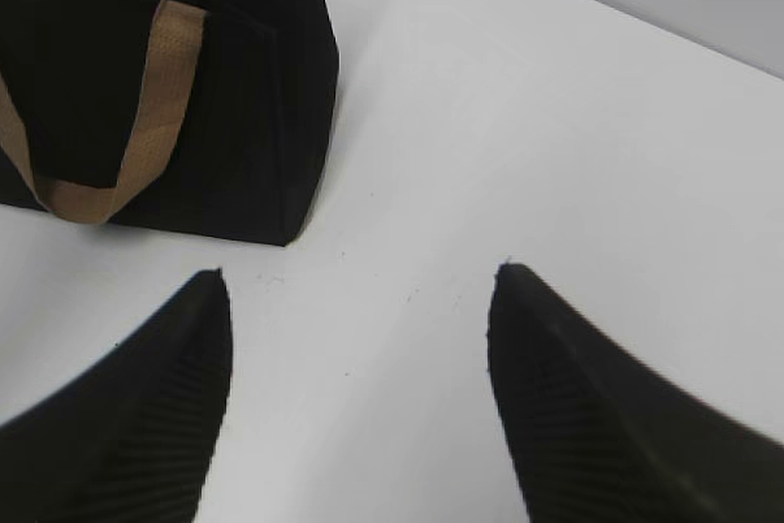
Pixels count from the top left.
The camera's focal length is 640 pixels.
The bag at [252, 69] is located 250 millimetres from the end effector's fingertips.
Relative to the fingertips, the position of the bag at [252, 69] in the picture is higher.
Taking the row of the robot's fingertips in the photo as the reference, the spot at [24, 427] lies below it.
